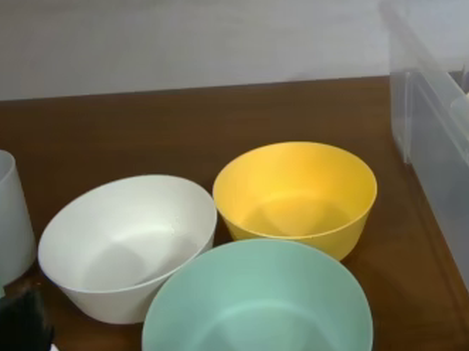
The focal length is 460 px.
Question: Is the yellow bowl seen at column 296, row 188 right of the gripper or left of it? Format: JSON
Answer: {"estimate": "right"}

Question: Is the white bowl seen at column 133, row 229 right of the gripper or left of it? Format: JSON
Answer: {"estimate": "left"}

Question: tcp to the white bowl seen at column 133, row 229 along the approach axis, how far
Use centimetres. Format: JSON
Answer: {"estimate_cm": 22.8}

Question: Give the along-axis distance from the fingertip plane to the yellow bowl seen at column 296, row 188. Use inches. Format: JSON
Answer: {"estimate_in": 10.6}

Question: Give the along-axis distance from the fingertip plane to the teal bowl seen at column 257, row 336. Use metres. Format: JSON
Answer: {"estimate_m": 0.130}

